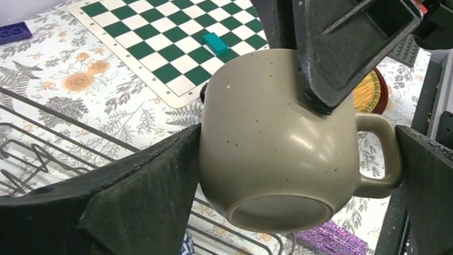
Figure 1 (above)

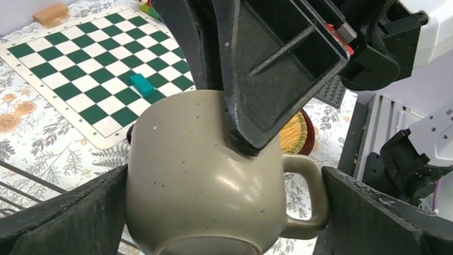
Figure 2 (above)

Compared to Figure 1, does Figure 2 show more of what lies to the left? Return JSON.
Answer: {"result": "no"}
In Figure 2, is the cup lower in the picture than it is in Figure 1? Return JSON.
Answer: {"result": "yes"}
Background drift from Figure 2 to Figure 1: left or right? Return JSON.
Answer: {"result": "right"}
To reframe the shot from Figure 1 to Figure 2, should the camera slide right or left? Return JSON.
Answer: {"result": "right"}
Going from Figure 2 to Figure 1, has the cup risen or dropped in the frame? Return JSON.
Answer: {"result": "risen"}
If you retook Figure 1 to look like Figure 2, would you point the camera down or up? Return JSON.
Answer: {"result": "up"}
